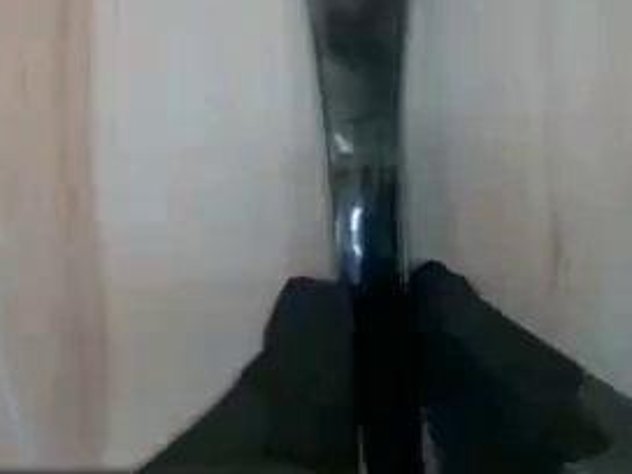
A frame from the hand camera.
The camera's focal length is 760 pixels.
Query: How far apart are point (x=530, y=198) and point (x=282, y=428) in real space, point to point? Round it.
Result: 4 centimeters
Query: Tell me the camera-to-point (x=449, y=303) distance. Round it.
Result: 9 centimeters
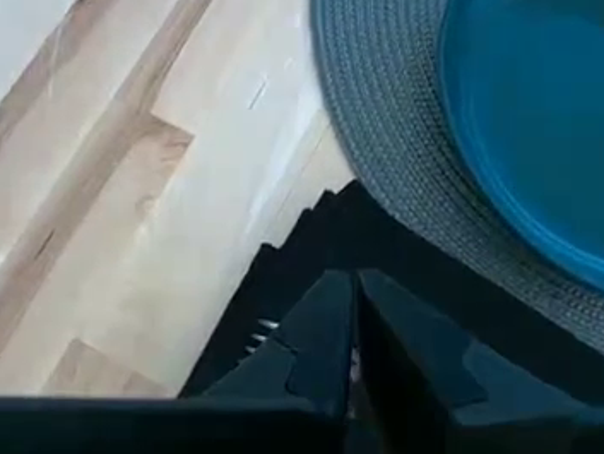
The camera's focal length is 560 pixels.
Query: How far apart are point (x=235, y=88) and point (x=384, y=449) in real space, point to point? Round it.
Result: 21 centimeters
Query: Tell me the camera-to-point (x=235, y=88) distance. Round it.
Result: 27 centimeters
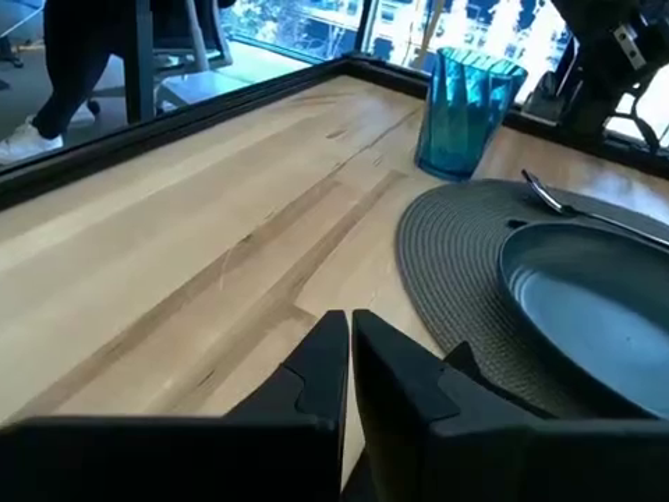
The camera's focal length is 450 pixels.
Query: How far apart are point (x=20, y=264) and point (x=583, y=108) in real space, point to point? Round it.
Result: 68 centimeters
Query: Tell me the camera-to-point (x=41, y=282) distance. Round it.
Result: 26 centimeters
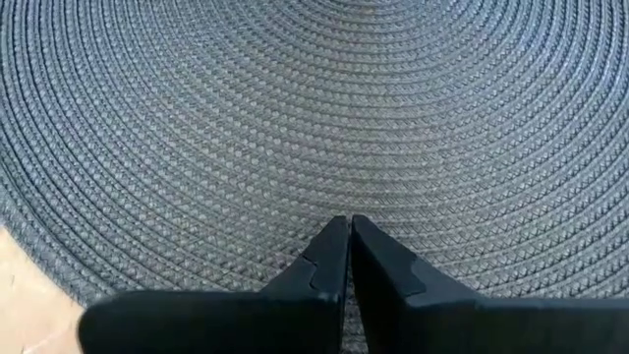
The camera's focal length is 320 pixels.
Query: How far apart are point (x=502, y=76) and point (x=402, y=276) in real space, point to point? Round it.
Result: 11 centimeters
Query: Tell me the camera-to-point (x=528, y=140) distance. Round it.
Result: 12 centimeters
